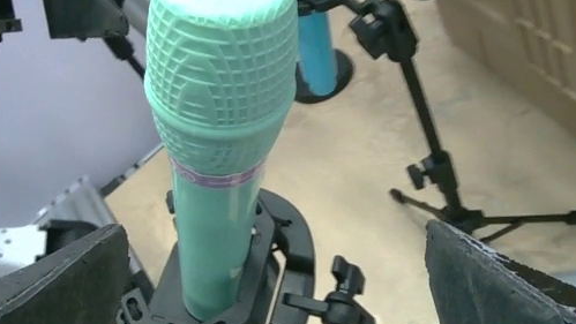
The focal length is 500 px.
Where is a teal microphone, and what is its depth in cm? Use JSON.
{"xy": [223, 38], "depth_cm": 13.2}
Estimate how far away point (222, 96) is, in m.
0.143
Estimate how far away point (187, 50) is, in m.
0.136
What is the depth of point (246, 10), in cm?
13.2
